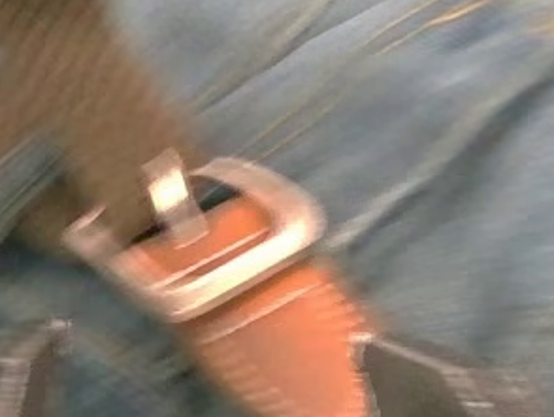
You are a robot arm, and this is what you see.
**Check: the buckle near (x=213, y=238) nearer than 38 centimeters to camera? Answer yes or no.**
Yes.

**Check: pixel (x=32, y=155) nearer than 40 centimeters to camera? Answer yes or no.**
Yes.

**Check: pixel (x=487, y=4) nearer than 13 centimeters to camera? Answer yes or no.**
No.

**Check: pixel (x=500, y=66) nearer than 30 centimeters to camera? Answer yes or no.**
Yes.

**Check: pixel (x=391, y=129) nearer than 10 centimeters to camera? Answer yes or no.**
No.

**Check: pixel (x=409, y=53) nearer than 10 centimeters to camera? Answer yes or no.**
No.

